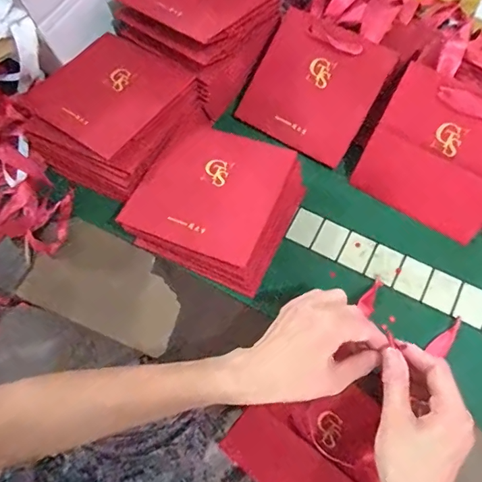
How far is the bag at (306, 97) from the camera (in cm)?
49.1
